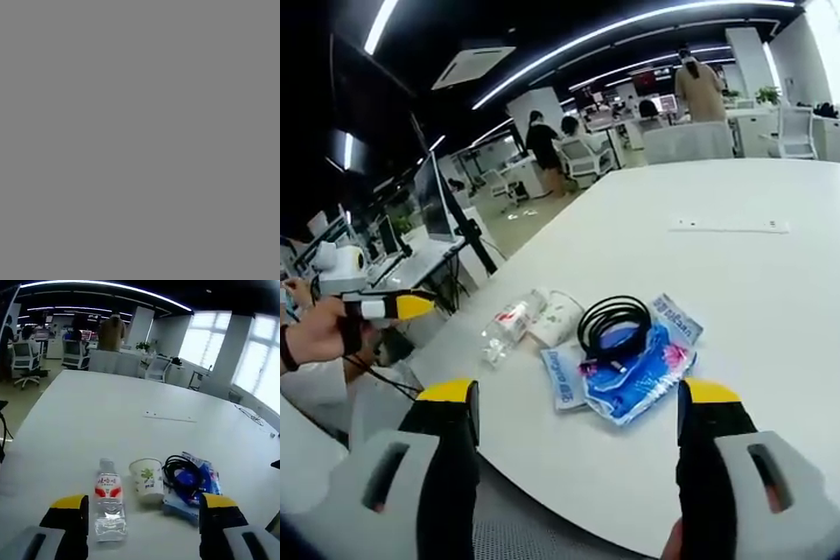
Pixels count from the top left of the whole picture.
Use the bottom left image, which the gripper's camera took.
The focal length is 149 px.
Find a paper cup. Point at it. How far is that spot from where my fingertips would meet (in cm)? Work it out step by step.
Where the fingertips would meet: pixel (141, 488), depth ≈ 12.4 cm
Paper cup: pixel (147, 476), depth ≈ 27.8 cm
Forward = object depth − fingertip depth = 27.8 − 12.4 = 15.4 cm
Right of the fingertips ≈ 1.0 cm
Down from the fingertips ≈ 3.7 cm
Straight-line distance = √(forward² + right² + down²) = √(15.4² + 1.0² + 3.7²) = 15.9 cm
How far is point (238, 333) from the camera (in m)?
2.180
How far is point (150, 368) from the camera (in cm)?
249.6
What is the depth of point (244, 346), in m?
2.121
